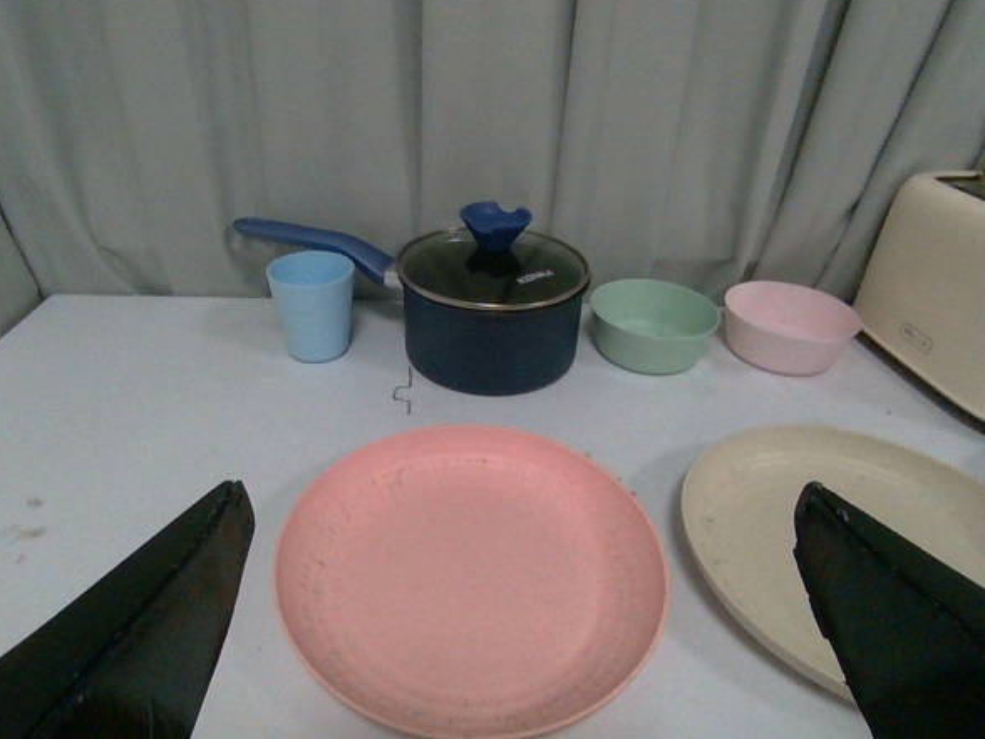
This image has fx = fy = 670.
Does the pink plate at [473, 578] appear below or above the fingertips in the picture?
below

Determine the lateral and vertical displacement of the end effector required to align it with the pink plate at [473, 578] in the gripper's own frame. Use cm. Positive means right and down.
[0.7, 25.8]

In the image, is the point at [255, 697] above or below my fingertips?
below

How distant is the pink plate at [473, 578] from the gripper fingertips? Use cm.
32.9

